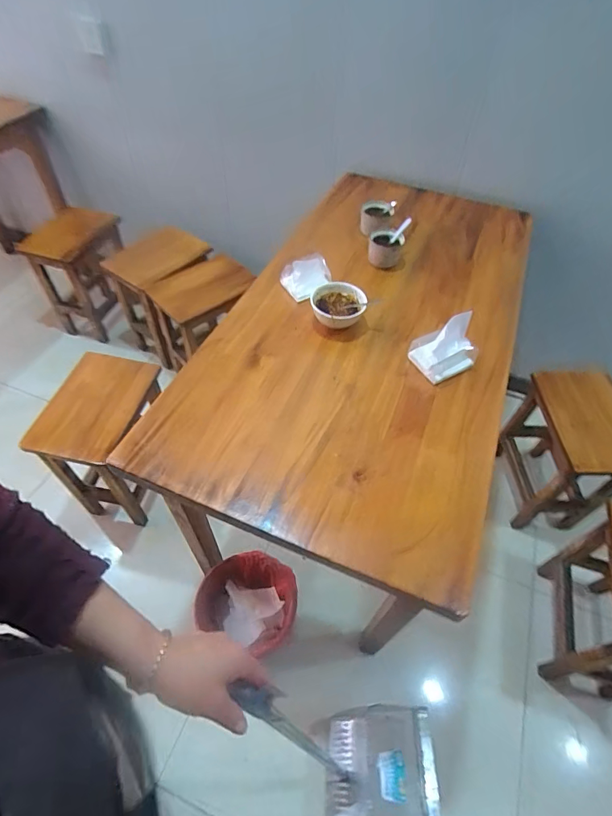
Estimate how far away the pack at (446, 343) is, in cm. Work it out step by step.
Edge pixels: (407, 355), (471, 315)
Physical size ~ 14.8 cm
Apparent size = sqrt((471 - 407)**2 + (355 - 315)**2) = 75 px
Focal length ~ 430 px
Depth = focal length * physical size / apparent size = 430 * 14.8 / 75 = 84.9 cm
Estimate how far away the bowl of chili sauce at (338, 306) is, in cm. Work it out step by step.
Edge pixels: (310, 304), (367, 304)
Physical size ~ 12.1 cm
Apparent size = 367 - 310 = 57 px
Depth = focal length * physical size / apparent size = 430 * 12.1 / 57 = 91.3 cm
